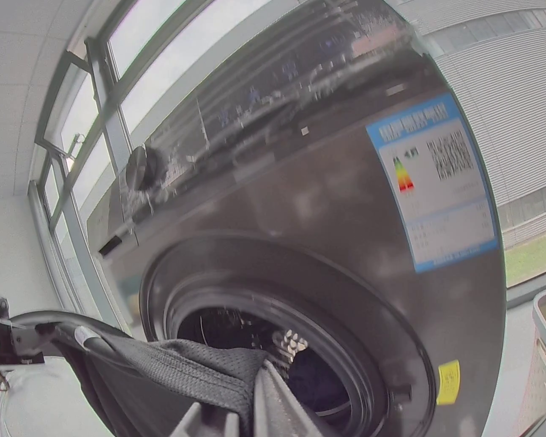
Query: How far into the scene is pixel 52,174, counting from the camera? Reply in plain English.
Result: The range from the camera to pixel 52,174 is 2185 millimetres.
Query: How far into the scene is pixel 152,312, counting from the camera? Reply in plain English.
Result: The range from the camera to pixel 152,312 is 319 millimetres.
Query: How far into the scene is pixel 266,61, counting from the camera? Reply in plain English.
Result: The range from the camera to pixel 266,61 is 162 millimetres.
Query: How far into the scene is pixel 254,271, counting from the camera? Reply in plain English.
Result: The range from the camera to pixel 254,271 is 217 millimetres.
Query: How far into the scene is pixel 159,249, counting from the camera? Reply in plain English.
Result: The range from the camera to pixel 159,249 is 261 millimetres.
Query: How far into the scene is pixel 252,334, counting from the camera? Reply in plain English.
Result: The range from the camera to pixel 252,334 is 610 millimetres.
